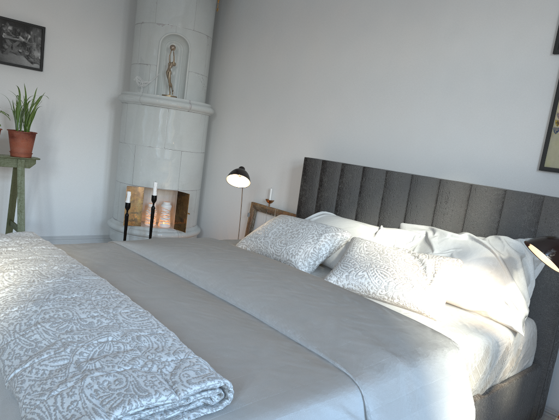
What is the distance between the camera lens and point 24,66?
3654mm

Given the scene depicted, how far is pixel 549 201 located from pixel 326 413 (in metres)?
1.52

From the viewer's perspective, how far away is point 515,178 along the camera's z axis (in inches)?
93.1

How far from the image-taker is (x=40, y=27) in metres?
3.67

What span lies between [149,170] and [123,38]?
1251 mm

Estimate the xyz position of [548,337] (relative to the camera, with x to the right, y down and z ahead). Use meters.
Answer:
(1.17, 0.51, 2.10)

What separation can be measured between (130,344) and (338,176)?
6.76ft

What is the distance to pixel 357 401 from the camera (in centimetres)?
124

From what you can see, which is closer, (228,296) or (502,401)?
(228,296)

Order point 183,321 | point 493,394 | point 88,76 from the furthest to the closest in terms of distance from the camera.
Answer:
point 88,76 > point 493,394 > point 183,321

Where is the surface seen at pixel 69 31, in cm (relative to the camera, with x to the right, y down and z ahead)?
(-167, -148, 383)

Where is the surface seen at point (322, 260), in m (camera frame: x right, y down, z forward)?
(0.21, 0.20, 2.29)

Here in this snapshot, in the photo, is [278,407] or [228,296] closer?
[278,407]

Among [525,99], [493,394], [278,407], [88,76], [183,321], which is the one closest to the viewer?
[278,407]

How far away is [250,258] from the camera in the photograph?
6.72 ft

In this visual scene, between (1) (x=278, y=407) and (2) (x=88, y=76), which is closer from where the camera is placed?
(1) (x=278, y=407)

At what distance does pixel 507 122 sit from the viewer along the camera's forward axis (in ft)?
7.84

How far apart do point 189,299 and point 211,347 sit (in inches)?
13.8

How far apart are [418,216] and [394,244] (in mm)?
294

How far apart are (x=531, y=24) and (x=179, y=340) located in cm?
219

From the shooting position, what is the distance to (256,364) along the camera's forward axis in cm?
125

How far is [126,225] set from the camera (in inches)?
142

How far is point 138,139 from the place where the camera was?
376 centimetres
